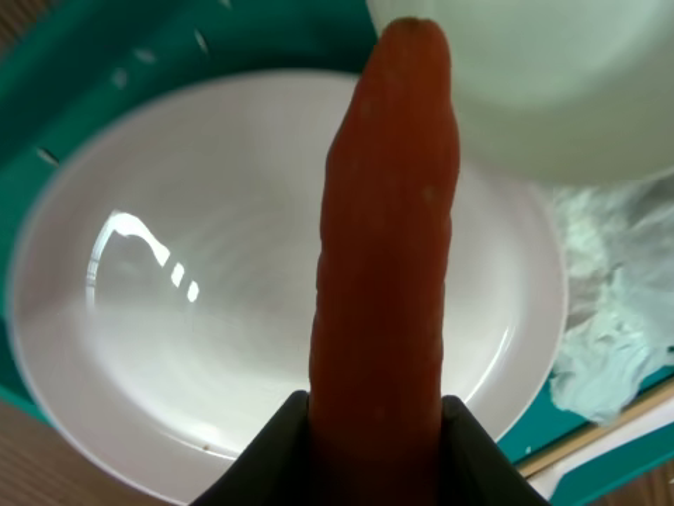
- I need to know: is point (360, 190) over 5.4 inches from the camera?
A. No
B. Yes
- A
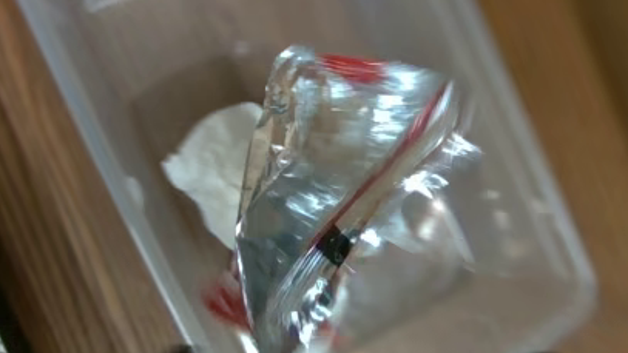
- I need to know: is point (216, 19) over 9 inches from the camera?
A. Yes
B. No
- A
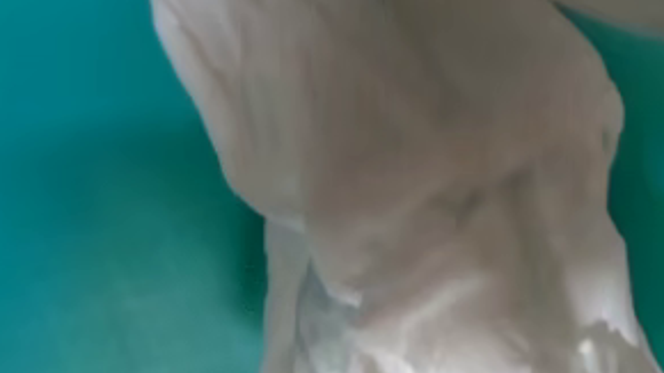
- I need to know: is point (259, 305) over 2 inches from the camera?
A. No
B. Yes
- B
